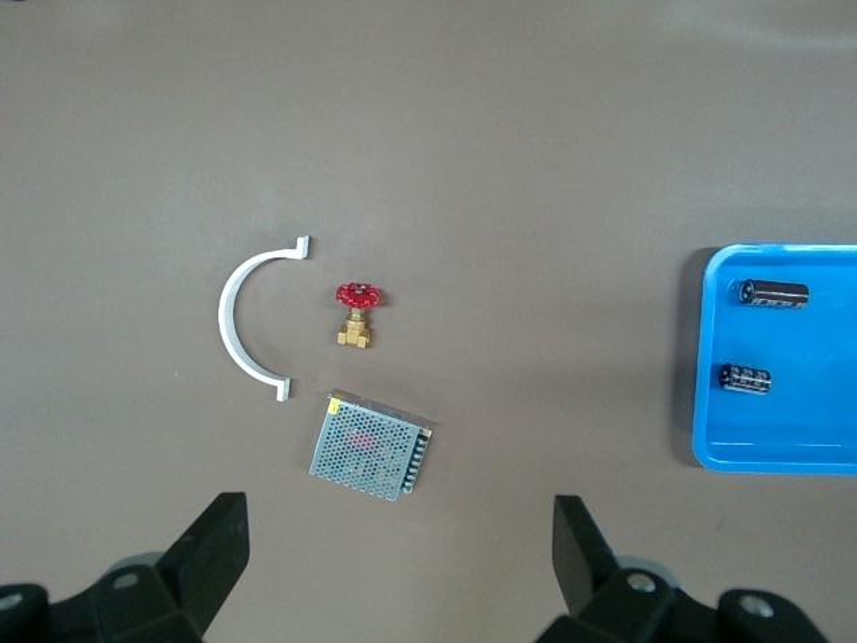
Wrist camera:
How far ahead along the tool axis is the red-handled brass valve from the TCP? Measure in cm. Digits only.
43.2
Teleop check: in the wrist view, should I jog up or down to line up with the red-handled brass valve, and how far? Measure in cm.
up: 5.8
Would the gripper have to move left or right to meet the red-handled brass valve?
left
